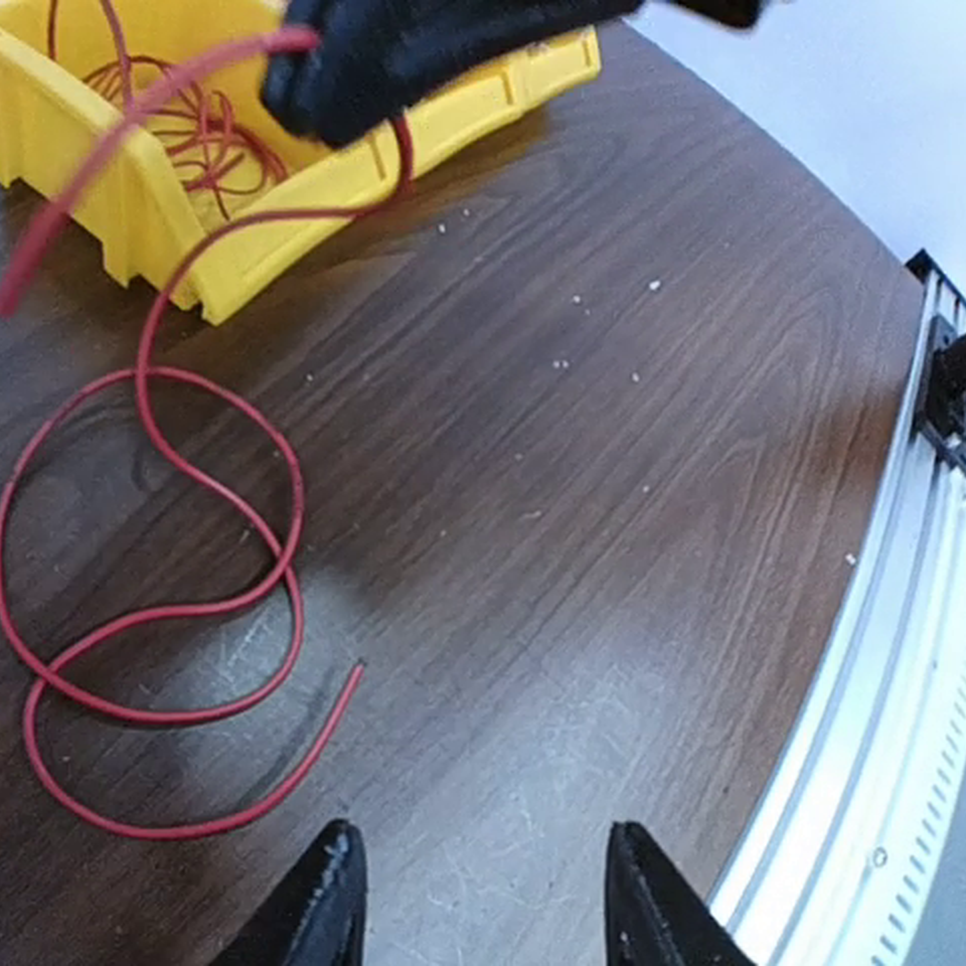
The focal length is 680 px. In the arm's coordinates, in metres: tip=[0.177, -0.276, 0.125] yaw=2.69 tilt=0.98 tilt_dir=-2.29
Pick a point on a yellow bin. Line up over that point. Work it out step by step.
Yellow bin: at (47, 115)
Spot straight below the gripper: (352, 845)
Offset right in the image ≈ -0.156 m
Offset up in the image ≈ 0.218 m
Image right, in the arm's axes = (cos(yaw), sin(yaw)) = (cos(2.69), sin(2.69)) = (-0.900, 0.436)
Image up, in the arm's axes = (-sin(yaw), cos(yaw)) = (-0.436, -0.900)
Move = offset right * image right + offset up * image up = -0.156 * (-0.900, 0.436) + 0.218 * (-0.436, -0.900) = (0.045, -0.264) m
New position = tip + move = (0.177, -0.276) + (0.045, -0.264) = (0.222, -0.540) m
Distance to move = sqrt(0.045^2 + (-0.264)^2) = 0.268 m
Lined up already (within 0.02 m)? 0.268 >= 0.02, so no
